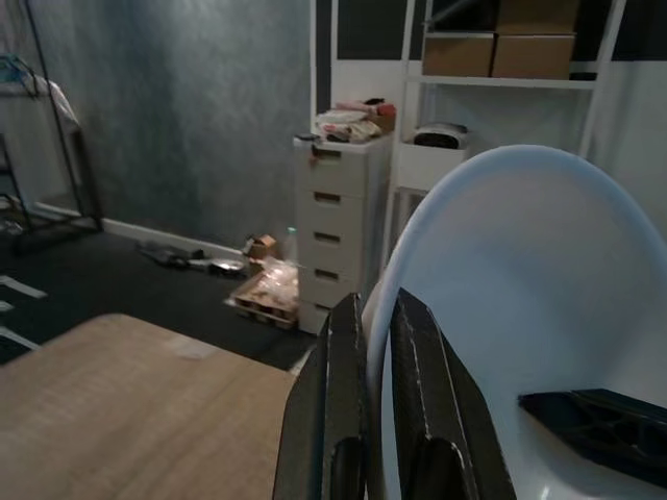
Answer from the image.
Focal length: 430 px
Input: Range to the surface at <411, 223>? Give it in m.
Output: 0.095 m
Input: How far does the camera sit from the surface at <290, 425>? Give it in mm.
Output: 71 mm
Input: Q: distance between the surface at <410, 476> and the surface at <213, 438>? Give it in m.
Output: 0.312 m
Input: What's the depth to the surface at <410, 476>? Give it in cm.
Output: 7.0 cm
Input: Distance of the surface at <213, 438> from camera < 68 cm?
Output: yes
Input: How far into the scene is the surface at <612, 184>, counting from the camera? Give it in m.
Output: 0.131 m
